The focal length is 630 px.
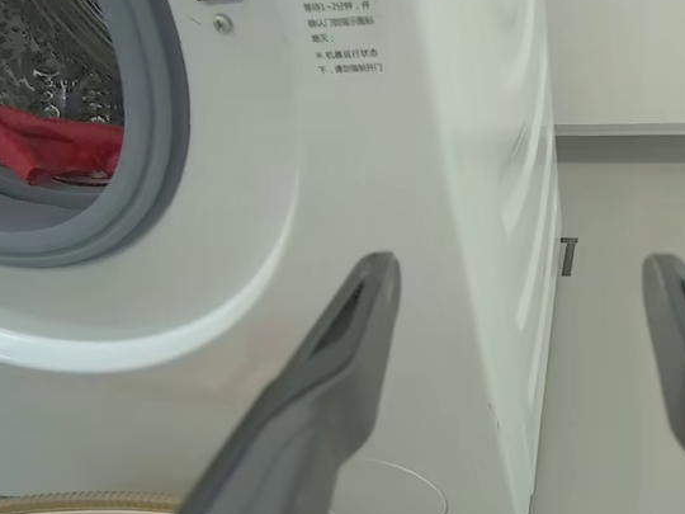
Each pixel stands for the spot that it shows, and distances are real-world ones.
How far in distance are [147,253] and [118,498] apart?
181mm

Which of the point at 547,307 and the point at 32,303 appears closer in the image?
the point at 32,303

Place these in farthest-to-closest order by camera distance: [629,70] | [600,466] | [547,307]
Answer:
[629,70], [547,307], [600,466]

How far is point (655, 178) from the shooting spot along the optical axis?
879 mm

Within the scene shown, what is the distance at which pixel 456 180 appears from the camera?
0.953 ft

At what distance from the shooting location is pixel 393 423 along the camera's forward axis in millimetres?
409

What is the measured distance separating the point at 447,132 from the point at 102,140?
294 mm

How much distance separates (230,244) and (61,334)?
172 millimetres

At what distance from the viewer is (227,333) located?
0.40 m

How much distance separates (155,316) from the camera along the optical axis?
0.44m

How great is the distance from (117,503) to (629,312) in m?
0.53

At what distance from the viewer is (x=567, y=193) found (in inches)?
35.66

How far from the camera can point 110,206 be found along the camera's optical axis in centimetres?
38.7

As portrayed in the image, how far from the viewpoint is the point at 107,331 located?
0.46 metres

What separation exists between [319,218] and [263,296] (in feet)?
0.23

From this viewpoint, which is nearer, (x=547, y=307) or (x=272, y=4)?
(x=272, y=4)

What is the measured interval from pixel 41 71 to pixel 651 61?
2.357ft

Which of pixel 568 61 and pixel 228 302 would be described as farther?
pixel 568 61

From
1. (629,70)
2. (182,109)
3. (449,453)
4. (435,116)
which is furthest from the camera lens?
(629,70)

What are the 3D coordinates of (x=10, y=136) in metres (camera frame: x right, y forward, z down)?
(-0.220, 0.484, -0.082)

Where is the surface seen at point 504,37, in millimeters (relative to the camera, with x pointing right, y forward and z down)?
(108, 414, -151)

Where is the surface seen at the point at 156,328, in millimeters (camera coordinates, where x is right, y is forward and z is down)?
(-118, 442, 46)

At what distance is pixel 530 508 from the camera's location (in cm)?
51.5
